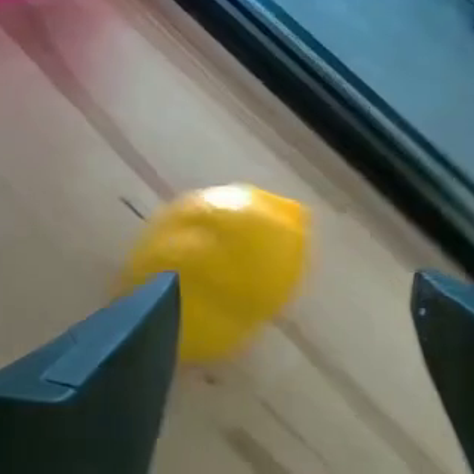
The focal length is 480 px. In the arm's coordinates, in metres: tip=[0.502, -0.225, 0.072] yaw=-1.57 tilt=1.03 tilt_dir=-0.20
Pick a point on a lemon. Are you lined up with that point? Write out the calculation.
Lemon: pixel (219, 267)
Where the gripper would land if lowered straight down: (223, 385)
Gap right in the picture ≈ -0.014 m
Gap up in the picture ≈ 0.018 m
Picture right, in the arm's axes = (cos(yaw), sin(yaw)) = (cos(-1.57), sin(-1.57)) = (0.001, -1.000)
Picture up, in the arm's axes = (-sin(yaw), cos(yaw)) = (1.000, 0.001)
Move = gap right * picture right + gap up * picture up = -0.014 * (0.001, -1.000) + 0.018 * (1.000, 0.001) = (0.018, 0.014) m
Goal = tip + move = (0.502, -0.225) + (0.018, 0.014) = (0.520, -0.211) m
Length of the move = sqrt(0.018^2 + 0.014^2) = 0.023 m
Lined up (within 0.02 m)? 0.023 >= 0.02, so no
